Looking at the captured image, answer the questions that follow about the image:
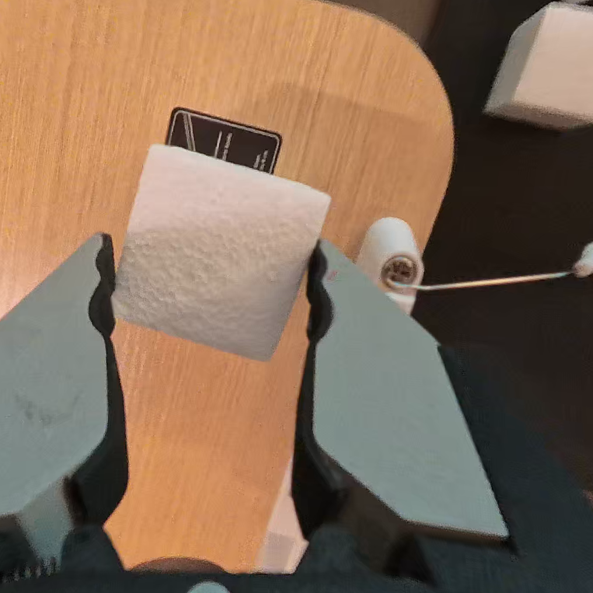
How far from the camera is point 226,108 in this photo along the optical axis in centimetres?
16.0

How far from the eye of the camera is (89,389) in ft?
0.251

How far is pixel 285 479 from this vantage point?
202 mm

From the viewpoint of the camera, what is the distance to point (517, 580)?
0.063 meters

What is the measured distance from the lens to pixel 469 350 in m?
0.362

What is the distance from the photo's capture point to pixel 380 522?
0.068 meters

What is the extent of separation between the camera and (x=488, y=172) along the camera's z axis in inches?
13.25

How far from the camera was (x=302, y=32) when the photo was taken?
15.7 cm

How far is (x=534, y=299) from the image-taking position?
13.97 inches
